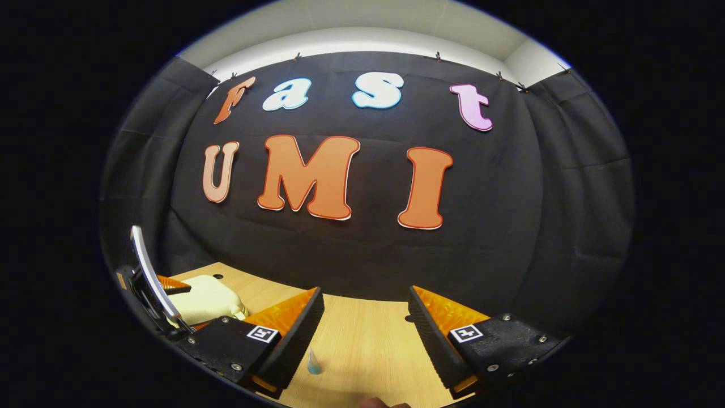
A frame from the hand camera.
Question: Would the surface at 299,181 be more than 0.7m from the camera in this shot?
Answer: no

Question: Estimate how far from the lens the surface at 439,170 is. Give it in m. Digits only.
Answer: 0.552

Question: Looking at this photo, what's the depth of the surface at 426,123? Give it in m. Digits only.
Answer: 0.539

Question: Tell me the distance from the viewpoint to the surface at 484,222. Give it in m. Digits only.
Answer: 0.560

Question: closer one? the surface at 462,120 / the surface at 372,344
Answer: surface at 372,344

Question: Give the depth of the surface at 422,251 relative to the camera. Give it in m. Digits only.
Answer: 0.587

